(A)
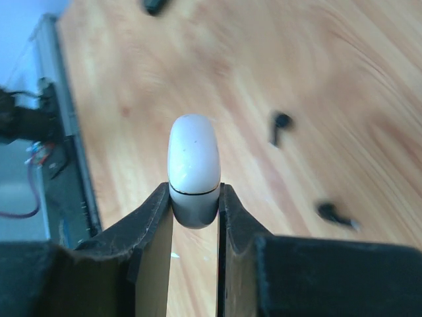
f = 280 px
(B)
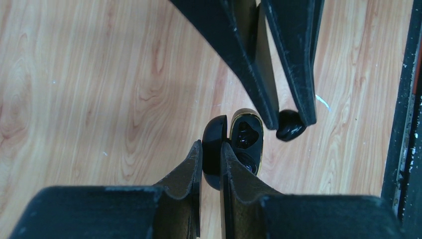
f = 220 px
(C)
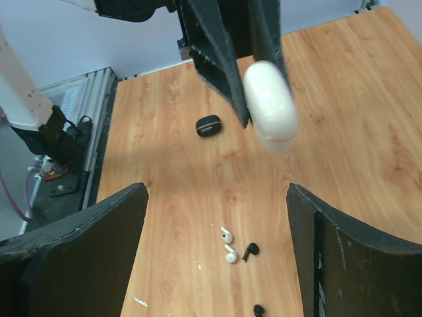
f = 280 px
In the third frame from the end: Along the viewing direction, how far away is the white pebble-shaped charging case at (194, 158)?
The camera depth at the white pebble-shaped charging case at (194, 158) is 11.5 cm.
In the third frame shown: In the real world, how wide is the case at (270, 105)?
For the case at (270, 105), the width is 2.5 cm.
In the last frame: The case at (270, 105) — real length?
Lengthwise, the case at (270, 105) comes in at around 5.5 cm.
